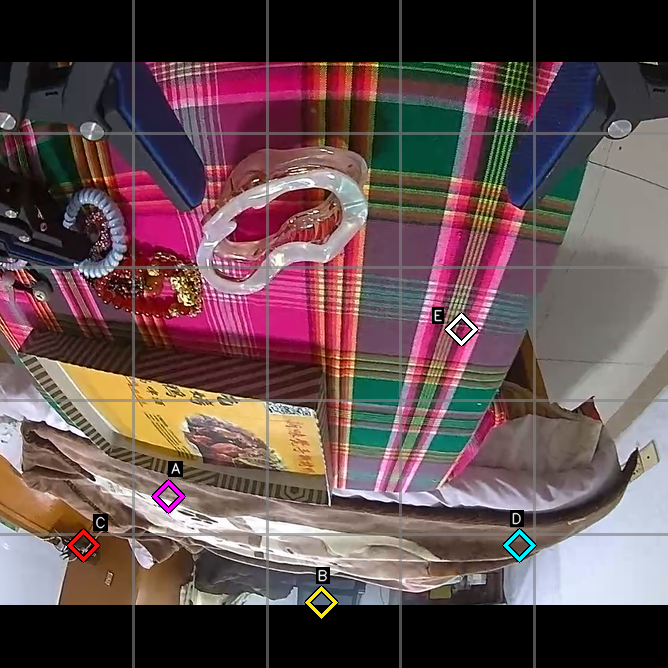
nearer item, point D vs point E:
point E
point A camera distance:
865 millimeters
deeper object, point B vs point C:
point B
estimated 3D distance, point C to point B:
1623 millimeters
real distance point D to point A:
884 millimeters
